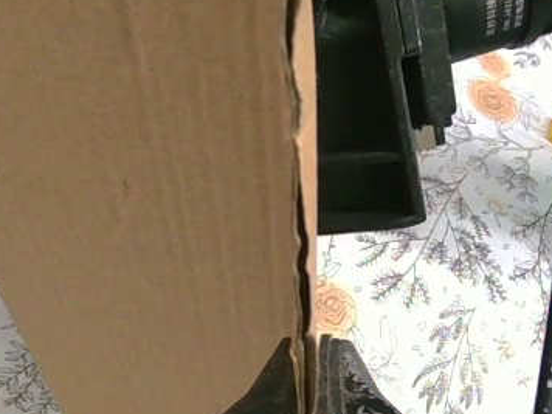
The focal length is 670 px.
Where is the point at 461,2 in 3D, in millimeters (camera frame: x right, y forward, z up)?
(59, 213, 64)

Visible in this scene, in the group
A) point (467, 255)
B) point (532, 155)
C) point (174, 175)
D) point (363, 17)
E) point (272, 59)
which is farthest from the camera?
point (532, 155)

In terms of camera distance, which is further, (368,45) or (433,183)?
(433,183)

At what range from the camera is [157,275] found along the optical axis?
0.14m

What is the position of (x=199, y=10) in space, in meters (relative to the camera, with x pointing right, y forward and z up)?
(-0.011, 0.101, 0.028)

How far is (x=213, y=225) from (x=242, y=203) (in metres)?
0.01

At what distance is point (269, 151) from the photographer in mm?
108

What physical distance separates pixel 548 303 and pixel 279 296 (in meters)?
0.28

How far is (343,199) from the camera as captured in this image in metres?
0.20

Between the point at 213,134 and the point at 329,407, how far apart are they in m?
0.05

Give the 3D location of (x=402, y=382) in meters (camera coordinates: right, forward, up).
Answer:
(0.059, 0.302, -0.082)

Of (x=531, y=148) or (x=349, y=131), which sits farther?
(x=531, y=148)

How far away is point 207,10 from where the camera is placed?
0.328ft

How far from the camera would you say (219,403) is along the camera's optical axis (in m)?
0.16

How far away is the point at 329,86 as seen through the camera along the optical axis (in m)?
0.19

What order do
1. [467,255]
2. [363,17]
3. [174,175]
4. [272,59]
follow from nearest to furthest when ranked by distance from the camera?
[272,59]
[174,175]
[363,17]
[467,255]

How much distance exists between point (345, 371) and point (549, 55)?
471 millimetres

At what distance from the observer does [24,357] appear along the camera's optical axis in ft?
0.85

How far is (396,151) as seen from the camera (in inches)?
7.58

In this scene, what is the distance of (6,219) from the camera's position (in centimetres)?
16.1

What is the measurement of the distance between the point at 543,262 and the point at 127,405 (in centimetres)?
27.0

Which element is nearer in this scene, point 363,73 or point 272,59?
point 272,59

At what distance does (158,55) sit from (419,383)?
0.781ft
